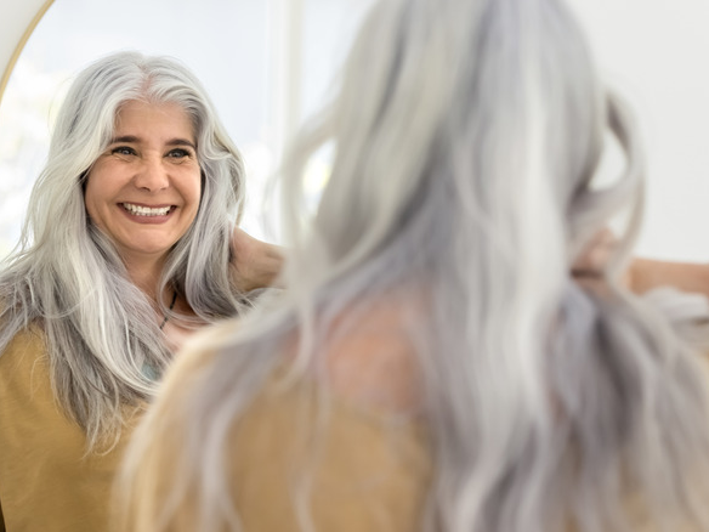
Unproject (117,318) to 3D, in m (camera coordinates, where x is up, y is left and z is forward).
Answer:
(-0.05, 0.22, 0.92)

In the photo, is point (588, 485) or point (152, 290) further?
point (152, 290)

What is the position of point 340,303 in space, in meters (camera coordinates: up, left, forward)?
(-0.02, 0.01, 0.59)

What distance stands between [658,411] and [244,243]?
1.50 feet

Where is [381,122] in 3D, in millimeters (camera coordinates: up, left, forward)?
(89, -17, 601)

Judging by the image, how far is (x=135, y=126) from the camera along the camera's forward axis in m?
0.89

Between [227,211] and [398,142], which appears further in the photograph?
[227,211]

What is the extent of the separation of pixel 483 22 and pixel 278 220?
12.8 inches

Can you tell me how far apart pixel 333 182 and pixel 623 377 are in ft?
0.71

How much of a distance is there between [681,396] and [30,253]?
0.58 m

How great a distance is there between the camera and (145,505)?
68 centimetres

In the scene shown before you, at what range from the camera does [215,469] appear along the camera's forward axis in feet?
2.05

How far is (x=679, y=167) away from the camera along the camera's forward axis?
0.86 m

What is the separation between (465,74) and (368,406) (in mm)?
212

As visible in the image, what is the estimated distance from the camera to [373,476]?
61cm

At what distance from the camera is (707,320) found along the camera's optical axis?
2.17 ft

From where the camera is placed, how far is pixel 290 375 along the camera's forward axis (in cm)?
61

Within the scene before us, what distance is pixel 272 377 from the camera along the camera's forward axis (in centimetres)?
62

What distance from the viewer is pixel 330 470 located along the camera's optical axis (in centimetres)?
61

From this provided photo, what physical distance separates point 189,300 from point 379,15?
0.43 metres

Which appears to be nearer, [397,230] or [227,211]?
[397,230]
